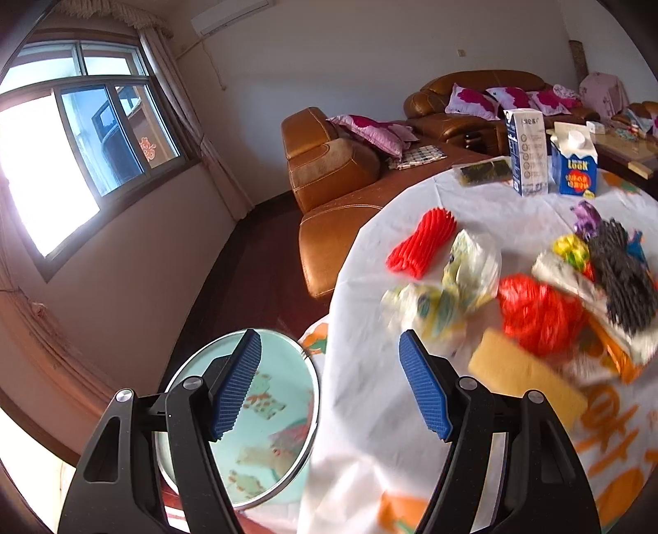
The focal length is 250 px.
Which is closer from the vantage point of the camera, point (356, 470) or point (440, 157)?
point (356, 470)

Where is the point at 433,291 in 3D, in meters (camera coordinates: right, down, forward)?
(0.078, 0.016, 0.178)

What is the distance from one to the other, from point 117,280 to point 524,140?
1.528 meters

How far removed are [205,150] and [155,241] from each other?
1.191 meters

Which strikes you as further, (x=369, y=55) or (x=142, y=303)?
(x=369, y=55)

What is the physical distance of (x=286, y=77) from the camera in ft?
6.408

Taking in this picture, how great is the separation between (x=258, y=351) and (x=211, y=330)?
61.23 inches

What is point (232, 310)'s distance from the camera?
153.4cm

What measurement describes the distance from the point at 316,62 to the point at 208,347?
267.5 centimetres

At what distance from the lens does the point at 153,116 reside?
1565 mm

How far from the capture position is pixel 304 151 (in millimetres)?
1240

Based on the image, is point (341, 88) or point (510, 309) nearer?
point (510, 309)

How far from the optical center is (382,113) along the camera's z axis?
2.224 meters

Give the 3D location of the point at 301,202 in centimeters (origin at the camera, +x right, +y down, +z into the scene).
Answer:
(-13.2, -32.0, 116.5)

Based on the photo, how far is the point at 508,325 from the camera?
15.2cm

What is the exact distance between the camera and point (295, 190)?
114.7 centimetres

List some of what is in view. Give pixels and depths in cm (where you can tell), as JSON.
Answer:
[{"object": "window", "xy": [82, 152]}, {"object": "red foam net", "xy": [423, 242]}, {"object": "round table", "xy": [391, 443], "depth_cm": 12.4}, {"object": "red bag", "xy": [538, 311], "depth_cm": 12.7}, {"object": "mint-green trash bin", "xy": [263, 427]}, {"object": "yellow sponge", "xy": [522, 378], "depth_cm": 10.6}]

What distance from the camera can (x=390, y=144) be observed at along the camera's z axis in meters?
1.305
